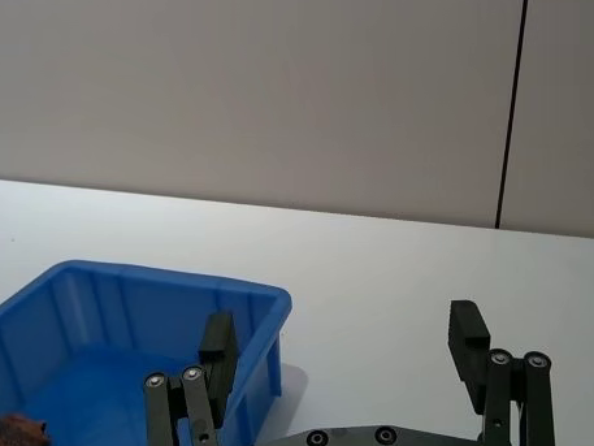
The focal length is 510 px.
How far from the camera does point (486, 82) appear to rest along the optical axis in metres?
0.48

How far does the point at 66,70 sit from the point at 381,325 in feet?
1.57

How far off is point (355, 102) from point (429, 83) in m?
0.08

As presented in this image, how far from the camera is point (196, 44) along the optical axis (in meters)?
0.56

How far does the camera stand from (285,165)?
1.956ft

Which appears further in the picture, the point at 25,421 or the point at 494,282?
the point at 494,282

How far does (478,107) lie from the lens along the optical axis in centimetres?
49.9

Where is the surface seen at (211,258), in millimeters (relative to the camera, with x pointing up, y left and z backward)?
(-35, 85, -524)

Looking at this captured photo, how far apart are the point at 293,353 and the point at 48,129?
0.47 meters

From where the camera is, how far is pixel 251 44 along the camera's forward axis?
0.54m

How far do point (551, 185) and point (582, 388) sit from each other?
0.23 metres

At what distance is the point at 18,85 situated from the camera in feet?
2.12

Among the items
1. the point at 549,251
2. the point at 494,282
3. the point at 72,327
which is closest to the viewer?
the point at 72,327

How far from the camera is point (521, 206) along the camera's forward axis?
53.2cm

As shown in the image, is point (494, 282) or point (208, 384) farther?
point (494, 282)

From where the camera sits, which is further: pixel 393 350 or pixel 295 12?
pixel 295 12

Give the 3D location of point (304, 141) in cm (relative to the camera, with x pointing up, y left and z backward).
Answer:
(9.3, -0.9, -57.5)

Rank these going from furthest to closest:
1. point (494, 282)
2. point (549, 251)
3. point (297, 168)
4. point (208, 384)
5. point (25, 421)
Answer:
point (297, 168), point (549, 251), point (494, 282), point (25, 421), point (208, 384)

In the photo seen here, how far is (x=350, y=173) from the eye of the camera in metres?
0.58

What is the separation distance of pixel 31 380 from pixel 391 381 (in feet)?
0.81

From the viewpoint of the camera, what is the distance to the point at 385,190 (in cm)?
57.3

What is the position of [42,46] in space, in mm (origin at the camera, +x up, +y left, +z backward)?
(210, 302, -610)

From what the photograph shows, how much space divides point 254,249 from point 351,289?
121mm
